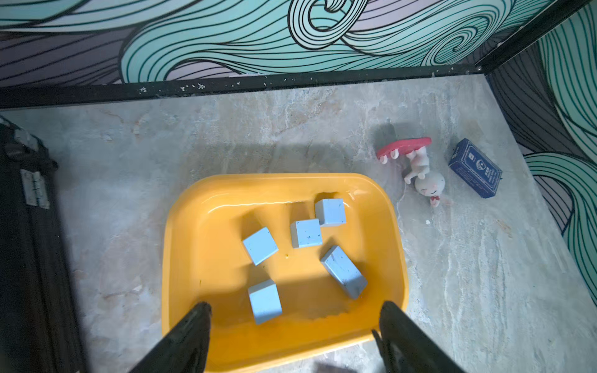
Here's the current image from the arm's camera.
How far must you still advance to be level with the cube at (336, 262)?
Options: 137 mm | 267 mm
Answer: 137 mm
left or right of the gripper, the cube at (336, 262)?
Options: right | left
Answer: right
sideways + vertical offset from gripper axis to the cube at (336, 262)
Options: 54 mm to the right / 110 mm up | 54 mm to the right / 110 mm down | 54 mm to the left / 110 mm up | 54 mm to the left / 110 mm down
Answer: 54 mm to the right / 110 mm down
